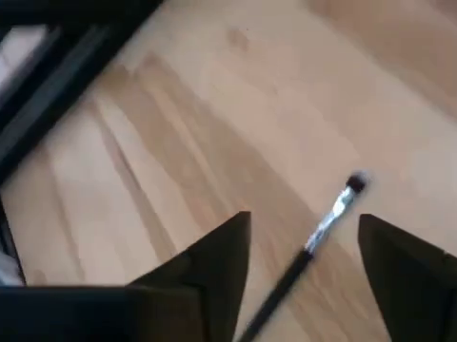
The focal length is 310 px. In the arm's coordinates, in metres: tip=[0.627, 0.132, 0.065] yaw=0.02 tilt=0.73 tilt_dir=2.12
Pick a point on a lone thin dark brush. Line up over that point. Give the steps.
Lone thin dark brush: at (327, 224)
Spot straight below the gripper: (346, 234)
Gap right in the picture ≈ -0.010 m
Gap up in the picture ≈ 0.006 m
Picture right, in the arm's axes = (cos(yaw), sin(yaw)) = (cos(0.02), sin(0.02)) = (1.000, 0.020)
Picture up, in the arm's axes = (-sin(yaw), cos(yaw)) = (-0.020, 1.000)
Move = gap right * picture right + gap up * picture up = -0.010 * (1.000, 0.020) + 0.006 * (-0.020, 1.000) = (-0.010, 0.006) m
Goal = tip + move = (0.627, 0.132) + (-0.010, 0.006) = (0.617, 0.138) m
Distance to move = sqrt((-0.010)^2 + 0.006^2) = 0.012 m
Lined up before moving (within 0.02 m)? 0.012 < 0.02, so yes
